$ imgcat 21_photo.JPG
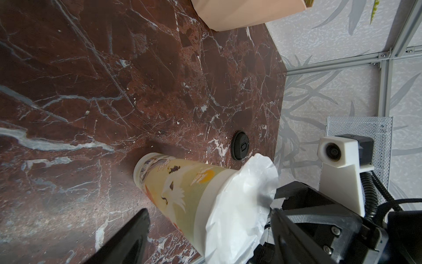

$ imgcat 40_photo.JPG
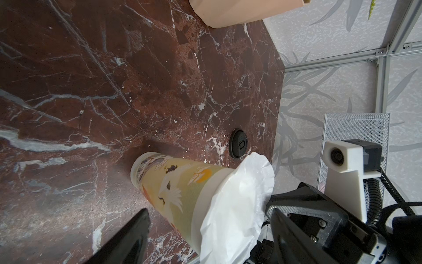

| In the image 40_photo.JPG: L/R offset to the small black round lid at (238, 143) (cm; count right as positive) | +9 |
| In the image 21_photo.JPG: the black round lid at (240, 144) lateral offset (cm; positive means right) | +9 |
